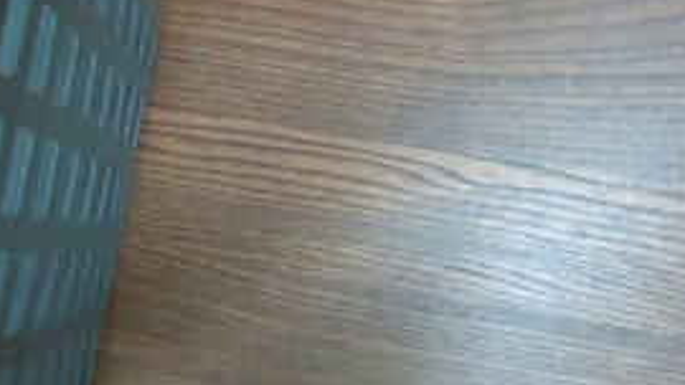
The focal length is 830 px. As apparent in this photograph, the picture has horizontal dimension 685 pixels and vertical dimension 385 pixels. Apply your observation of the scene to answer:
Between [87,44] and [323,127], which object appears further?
[323,127]

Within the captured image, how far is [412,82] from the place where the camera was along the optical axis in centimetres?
41.7

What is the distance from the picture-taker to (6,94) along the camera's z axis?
0.693 ft

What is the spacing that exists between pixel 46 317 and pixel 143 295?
12.1 cm

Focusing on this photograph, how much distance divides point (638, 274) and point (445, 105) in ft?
0.406

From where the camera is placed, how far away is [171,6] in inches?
16.72

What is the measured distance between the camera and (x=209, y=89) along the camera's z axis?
420 mm

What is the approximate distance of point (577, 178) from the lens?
16.11 inches

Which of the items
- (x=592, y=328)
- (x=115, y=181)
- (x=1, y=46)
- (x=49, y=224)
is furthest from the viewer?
(x=592, y=328)

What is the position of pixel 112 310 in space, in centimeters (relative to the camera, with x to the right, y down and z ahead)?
(-11.6, 5.9, 41.2)

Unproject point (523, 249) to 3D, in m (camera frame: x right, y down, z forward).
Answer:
(0.088, 0.027, 0.407)

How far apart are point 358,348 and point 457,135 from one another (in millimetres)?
116

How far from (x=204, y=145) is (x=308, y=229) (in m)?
0.068

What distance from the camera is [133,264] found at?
1.357 ft

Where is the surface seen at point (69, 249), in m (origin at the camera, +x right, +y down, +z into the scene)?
(-0.103, 0.021, 0.306)

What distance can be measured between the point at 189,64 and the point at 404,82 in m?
0.111

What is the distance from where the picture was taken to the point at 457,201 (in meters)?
0.410

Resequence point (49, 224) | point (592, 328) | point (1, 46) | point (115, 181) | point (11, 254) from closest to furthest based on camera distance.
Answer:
point (1, 46)
point (11, 254)
point (49, 224)
point (115, 181)
point (592, 328)

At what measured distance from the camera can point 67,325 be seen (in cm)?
32.7

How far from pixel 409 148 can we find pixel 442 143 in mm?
17

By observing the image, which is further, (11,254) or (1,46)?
(11,254)

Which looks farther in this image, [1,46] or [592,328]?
[592,328]

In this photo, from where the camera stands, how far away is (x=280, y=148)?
1.364 ft
